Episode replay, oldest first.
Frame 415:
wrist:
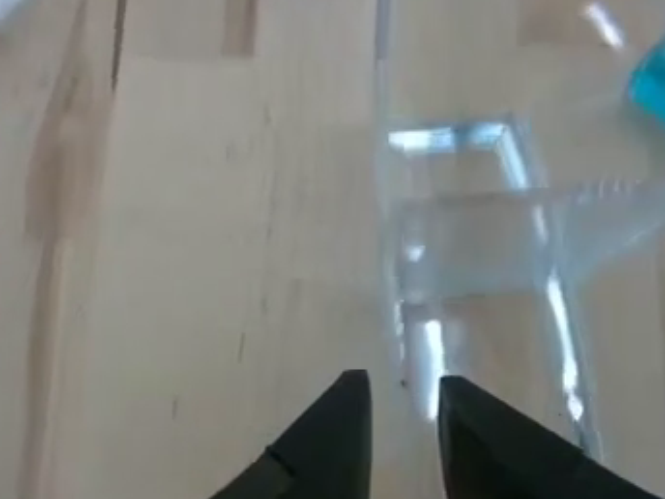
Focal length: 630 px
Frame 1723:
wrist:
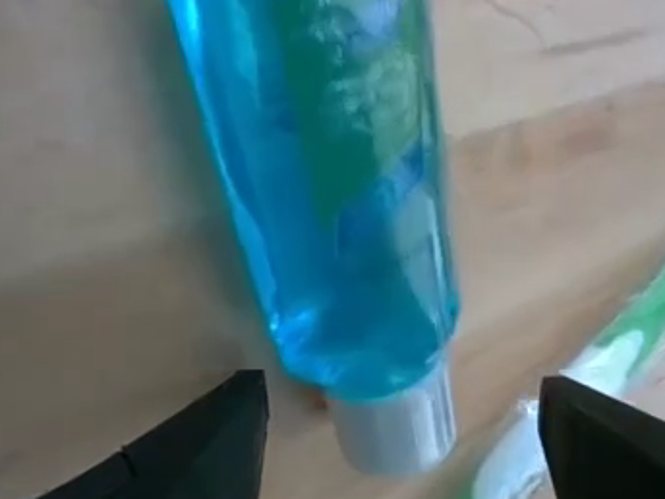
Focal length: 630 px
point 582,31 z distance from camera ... 12.7 cm
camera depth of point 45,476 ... 9.5 cm
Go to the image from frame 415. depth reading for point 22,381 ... 18.0 cm
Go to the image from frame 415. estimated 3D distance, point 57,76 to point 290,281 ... 10.2 cm
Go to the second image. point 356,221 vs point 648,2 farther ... point 648,2
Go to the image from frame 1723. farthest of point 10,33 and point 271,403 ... point 271,403
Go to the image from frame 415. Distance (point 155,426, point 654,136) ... 18.1 cm
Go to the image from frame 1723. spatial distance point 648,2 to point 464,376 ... 9.0 cm
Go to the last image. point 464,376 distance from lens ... 14.2 cm
